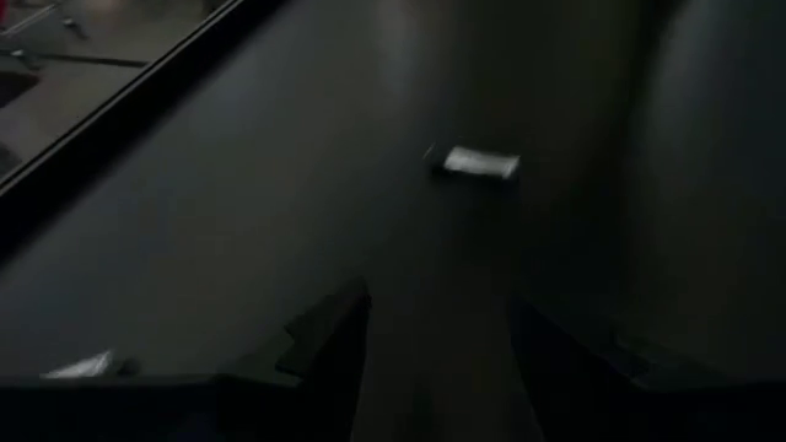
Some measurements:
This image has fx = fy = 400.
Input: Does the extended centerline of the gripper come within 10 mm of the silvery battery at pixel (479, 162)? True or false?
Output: False.
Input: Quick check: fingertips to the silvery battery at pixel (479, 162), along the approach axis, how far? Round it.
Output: Around 10 cm.
